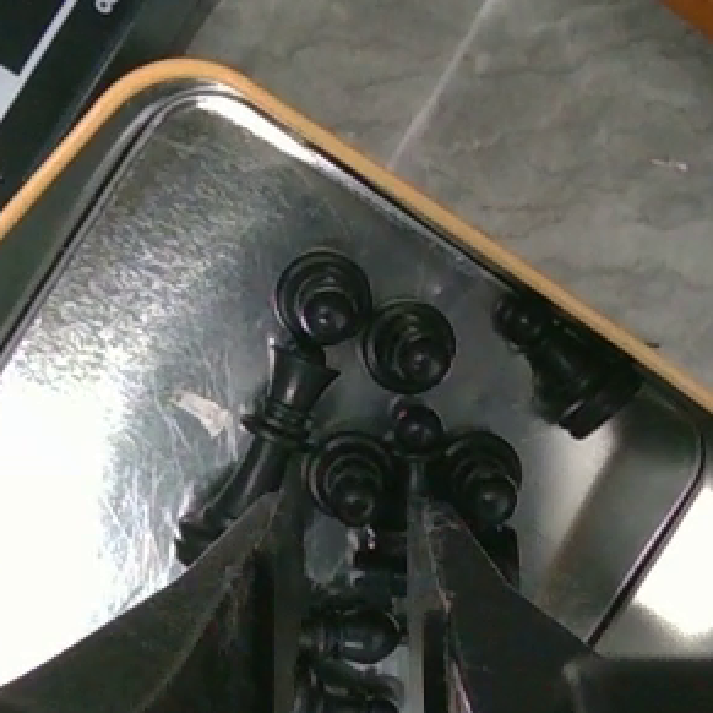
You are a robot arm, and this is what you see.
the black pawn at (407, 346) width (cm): 1.5
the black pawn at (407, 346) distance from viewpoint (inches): 6.9
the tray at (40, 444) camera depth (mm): 177
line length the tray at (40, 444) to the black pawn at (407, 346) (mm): 63
